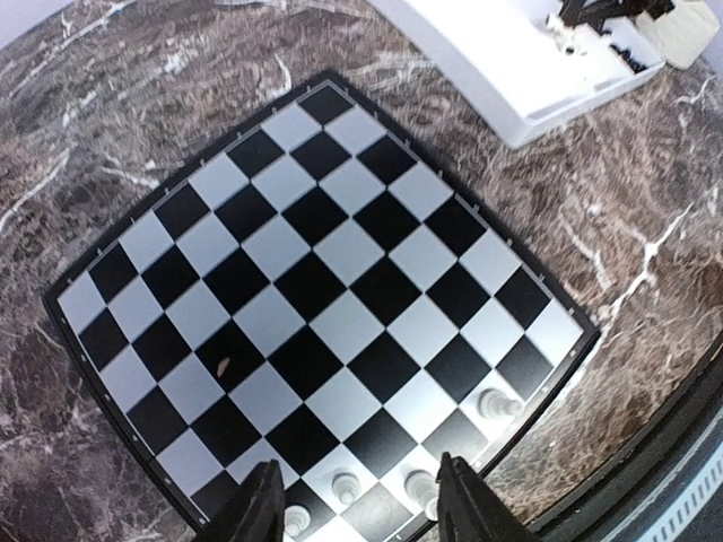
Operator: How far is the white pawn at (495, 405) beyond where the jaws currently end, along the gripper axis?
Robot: The white pawn at (495, 405) is 0.099 meters ahead.
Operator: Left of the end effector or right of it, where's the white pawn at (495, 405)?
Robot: Hmm, right.
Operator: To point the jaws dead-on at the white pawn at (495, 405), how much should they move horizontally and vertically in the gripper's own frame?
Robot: It's 0.082 meters to the right and 0.072 meters down in the gripper's frame.
